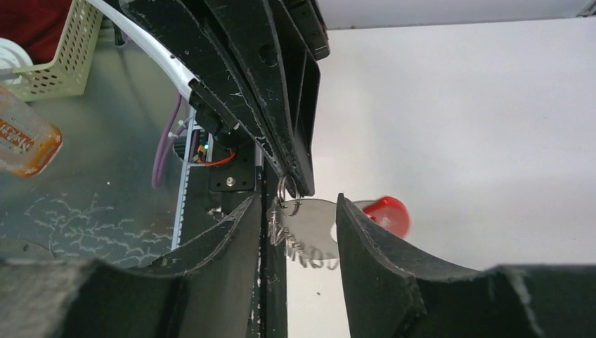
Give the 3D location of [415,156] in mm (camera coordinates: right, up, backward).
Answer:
(187, 20, -491)

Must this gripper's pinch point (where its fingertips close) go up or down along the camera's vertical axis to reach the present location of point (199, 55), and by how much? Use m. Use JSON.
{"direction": "up", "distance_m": 0.064}

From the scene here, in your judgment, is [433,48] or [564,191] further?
[433,48]

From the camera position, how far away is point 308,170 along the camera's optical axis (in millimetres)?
170

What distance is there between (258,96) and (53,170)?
0.526 m

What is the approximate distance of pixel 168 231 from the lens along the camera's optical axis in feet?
1.456

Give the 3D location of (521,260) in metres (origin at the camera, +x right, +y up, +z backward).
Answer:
(0.307, -0.127, -0.416)

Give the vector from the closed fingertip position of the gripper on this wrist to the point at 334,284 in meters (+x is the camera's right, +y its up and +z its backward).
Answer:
(0.047, -0.139, -0.261)

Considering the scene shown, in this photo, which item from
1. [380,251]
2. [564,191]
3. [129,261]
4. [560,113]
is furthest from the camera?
[560,113]

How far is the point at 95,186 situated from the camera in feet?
1.570

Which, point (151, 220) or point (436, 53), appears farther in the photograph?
point (436, 53)

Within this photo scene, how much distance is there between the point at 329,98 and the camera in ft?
1.794

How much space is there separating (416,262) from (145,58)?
0.670 metres

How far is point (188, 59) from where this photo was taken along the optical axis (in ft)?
0.417

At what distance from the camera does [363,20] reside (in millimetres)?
672

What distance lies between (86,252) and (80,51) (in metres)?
0.380

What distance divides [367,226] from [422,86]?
52.0 cm

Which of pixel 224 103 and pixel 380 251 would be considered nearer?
pixel 380 251

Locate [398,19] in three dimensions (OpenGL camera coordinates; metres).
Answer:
(0.219, 0.333, -0.670)

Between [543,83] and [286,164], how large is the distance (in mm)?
616

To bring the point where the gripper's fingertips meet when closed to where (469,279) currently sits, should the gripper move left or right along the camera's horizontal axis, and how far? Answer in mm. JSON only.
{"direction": "right", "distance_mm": 22}

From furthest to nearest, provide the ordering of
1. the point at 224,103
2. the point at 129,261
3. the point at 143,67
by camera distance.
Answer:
the point at 143,67, the point at 129,261, the point at 224,103

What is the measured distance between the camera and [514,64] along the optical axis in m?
0.570

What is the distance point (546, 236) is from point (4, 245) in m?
0.786

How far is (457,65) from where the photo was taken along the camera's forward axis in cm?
57.3

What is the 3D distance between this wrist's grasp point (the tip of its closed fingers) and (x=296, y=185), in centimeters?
1.8

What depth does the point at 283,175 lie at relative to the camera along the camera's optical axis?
0.162 m
